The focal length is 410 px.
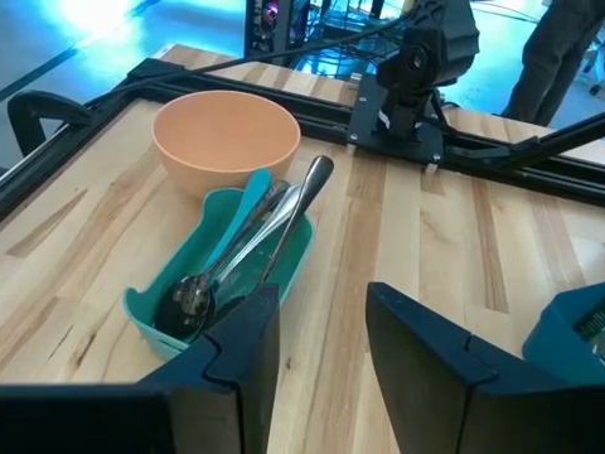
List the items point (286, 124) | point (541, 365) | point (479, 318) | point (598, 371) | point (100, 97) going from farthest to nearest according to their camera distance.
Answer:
point (100, 97) → point (286, 124) → point (479, 318) → point (541, 365) → point (598, 371)

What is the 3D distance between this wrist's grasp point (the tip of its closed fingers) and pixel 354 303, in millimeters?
272

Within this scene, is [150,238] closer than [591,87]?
Yes

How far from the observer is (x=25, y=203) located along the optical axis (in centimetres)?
40.1

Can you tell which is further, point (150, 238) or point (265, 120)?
point (265, 120)

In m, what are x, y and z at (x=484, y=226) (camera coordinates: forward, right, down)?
(0.476, 0.210, -0.001)

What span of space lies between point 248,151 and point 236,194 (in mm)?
117

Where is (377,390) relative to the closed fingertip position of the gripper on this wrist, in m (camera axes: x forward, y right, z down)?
(0.209, 0.052, 0.108)

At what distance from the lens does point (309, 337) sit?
34.3 cm

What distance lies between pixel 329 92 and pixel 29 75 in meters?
2.330

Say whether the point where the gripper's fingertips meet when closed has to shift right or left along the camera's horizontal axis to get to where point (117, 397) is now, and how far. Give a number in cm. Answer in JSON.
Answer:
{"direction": "left", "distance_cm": 2.3}

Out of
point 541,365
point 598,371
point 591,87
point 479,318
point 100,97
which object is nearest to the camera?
point 598,371

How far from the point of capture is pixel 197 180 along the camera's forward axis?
37.6 cm

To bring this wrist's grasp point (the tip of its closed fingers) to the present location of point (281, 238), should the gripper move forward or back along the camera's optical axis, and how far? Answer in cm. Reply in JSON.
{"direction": "forward", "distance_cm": 24.0}

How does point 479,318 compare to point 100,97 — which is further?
point 100,97

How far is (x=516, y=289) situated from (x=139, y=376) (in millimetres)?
359

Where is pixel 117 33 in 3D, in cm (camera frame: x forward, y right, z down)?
(277.8, -127.7, -133.7)

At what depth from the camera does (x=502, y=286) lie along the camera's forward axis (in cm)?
41.3

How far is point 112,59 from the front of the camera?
2490mm

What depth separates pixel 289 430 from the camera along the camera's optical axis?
0.945ft

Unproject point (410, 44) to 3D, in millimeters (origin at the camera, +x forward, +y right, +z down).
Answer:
(453, 119, -201)

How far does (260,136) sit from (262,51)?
85.92 inches

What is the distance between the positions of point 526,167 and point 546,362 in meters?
0.282

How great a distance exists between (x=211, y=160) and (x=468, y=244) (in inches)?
11.93

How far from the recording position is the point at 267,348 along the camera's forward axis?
0.080m

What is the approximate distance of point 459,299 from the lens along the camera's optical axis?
0.395m

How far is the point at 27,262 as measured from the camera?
354mm
